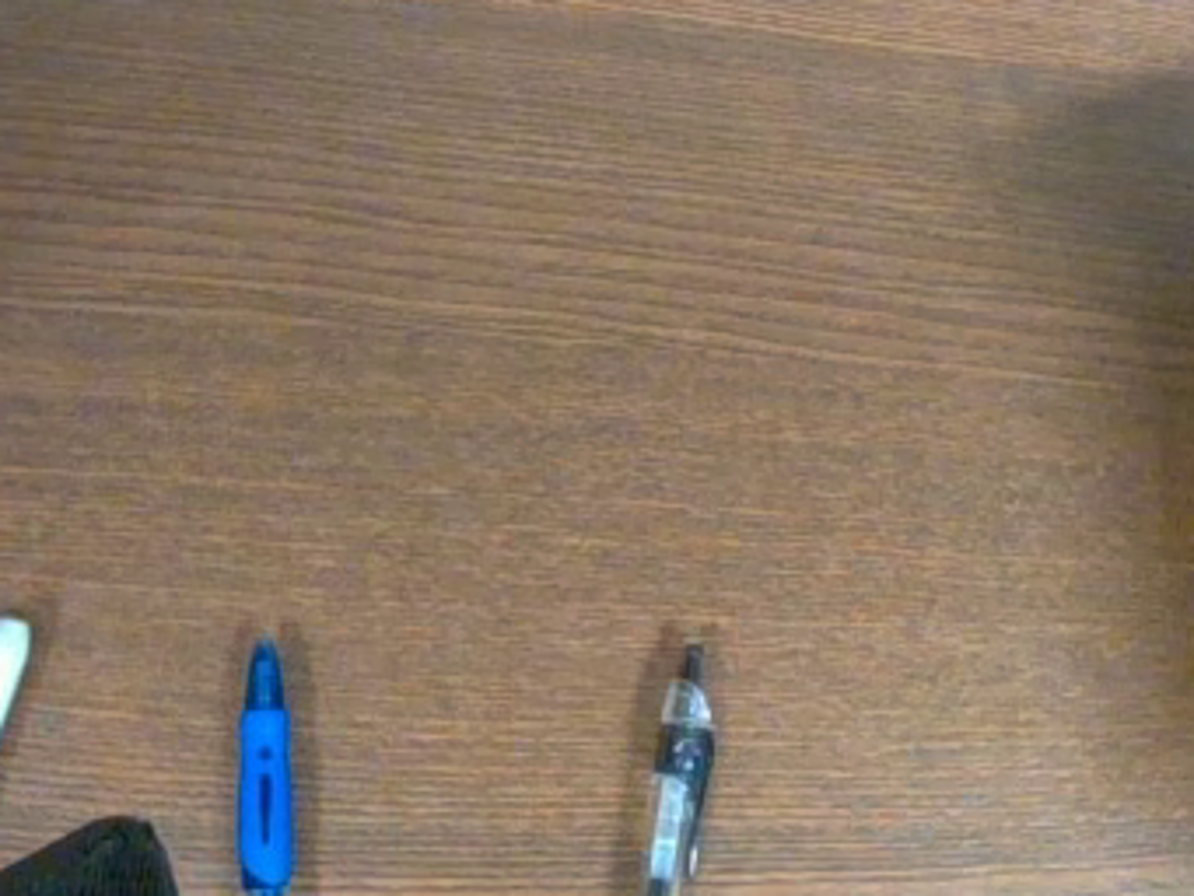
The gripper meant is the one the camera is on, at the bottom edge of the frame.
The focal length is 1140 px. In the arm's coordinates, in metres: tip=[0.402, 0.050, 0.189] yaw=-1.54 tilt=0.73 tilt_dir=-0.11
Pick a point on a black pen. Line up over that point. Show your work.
Black pen: at (688, 722)
Going straight down, the gripper lands at: (637, 811)
Offset right in the picture ≈ 0.013 m
Offset up in the picture ≈ 0.022 m
Picture right, in the arm's axes = (cos(yaw), sin(yaw)) = (cos(-1.54), sin(-1.54)) = (0.031, -1.000)
Picture up, in the arm's axes = (-sin(yaw), cos(yaw)) = (1.000, 0.031)
Move = offset right * picture right + offset up * picture up = 0.013 * (0.031, -1.000) + 0.022 * (1.000, 0.031) = (0.022, -0.012) m
Target = tip + move = (0.402, 0.050) + (0.022, -0.012) = (0.424, 0.038) m
Length of the move = sqrt(0.022^2 + (-0.012)^2) = 0.025 m
Lined up to begin with (within 0.02 m)? 0.025 >= 0.02, so no
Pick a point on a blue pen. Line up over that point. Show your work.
Blue pen: at (267, 785)
Going straight down, the gripper lands at: (637, 811)
Offset right in the picture ≈ -0.087 m
Offset up in the picture ≈ 0.006 m
Picture right, in the arm's axes = (cos(yaw), sin(yaw)) = (cos(-1.54), sin(-1.54)) = (0.031, -1.000)
Picture up, in the arm's axes = (-sin(yaw), cos(yaw)) = (1.000, 0.031)
Move = offset right * picture right + offset up * picture up = -0.087 * (0.031, -1.000) + 0.006 * (1.000, 0.031) = (0.003, 0.087) m
Target = tip + move = (0.402, 0.050) + (0.003, 0.087) = (0.405, 0.137) m
Length of the move = sqrt(0.003^2 + 0.087^2) = 0.087 m
Lined up to begin with (within 0.02 m)? 0.087 >= 0.02, so no
